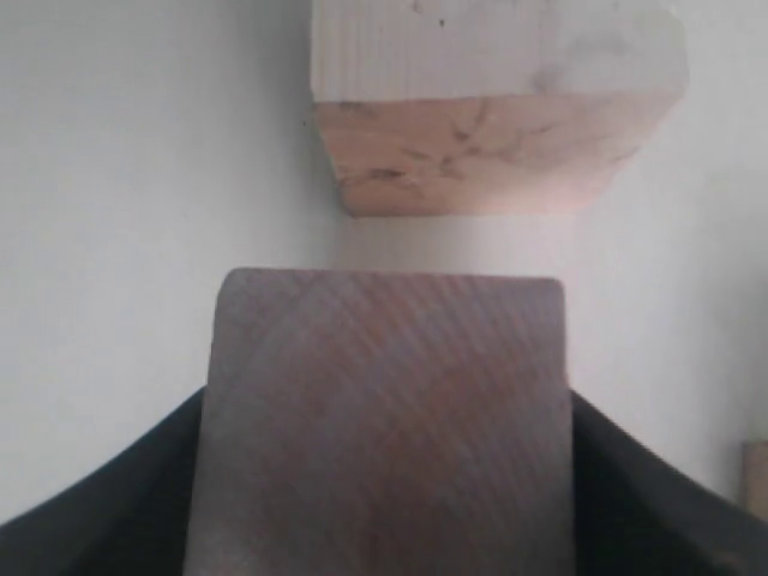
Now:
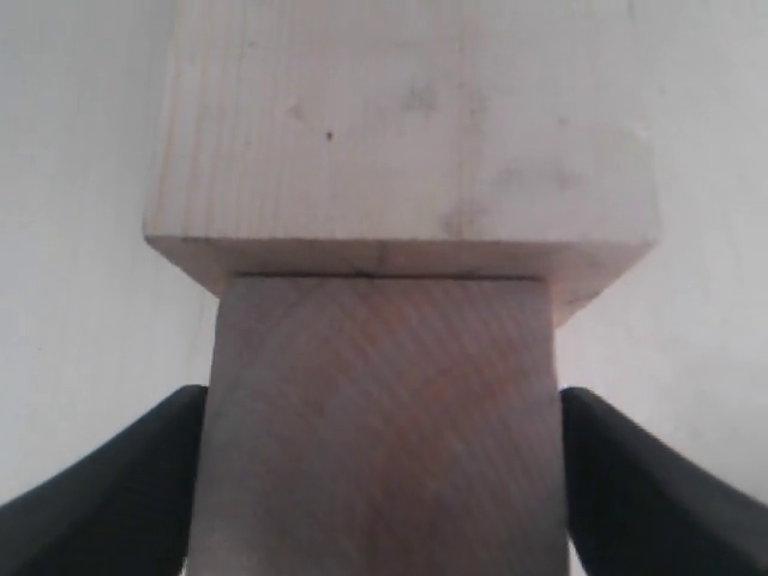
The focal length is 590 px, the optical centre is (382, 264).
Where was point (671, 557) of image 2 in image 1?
on the gripper
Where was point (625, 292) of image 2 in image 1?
[658, 152]
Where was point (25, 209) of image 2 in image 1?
[149, 134]
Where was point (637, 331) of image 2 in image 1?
[670, 182]
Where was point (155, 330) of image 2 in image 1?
[277, 220]
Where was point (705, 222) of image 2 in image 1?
[717, 91]
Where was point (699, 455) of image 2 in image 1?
[725, 270]
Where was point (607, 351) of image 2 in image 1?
[647, 199]
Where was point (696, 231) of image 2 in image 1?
[711, 99]
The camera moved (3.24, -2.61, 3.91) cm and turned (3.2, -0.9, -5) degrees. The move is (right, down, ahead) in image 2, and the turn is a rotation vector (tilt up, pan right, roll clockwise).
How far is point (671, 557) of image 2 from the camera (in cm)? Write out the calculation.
Match in image 1: it moves with the camera, so can't triangulate
Depth: about 7.7 cm
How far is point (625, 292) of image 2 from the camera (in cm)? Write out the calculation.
Match in image 1: (658, 152)
Lens distortion: small
Corrected for the turn = (658, 152) rotated by (-3.2, 0.9, 5) degrees = (674, 210)
Shift in y = 210 - 292 = -82 px
Pixels from centre = 210 - 264 = -54 px
Depth = (focal length * move down - pixels from centre * move ahead) / shift = (590 * (-2.61) - (-54) * 3.91) / (-82) = (-1539.9 - (-211.14)) / (-82) = -1328.76 / (-82) = 16.2 cm
